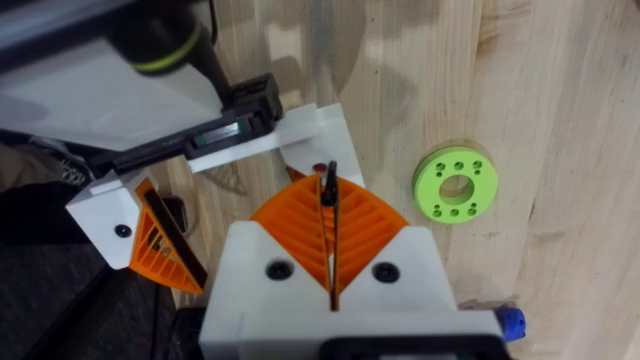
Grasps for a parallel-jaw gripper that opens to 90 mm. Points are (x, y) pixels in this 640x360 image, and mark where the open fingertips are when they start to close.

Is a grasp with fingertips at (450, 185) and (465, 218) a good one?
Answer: Yes

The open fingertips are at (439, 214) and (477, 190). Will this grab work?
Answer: No

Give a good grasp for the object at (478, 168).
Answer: [[409, 208], [448, 184]]

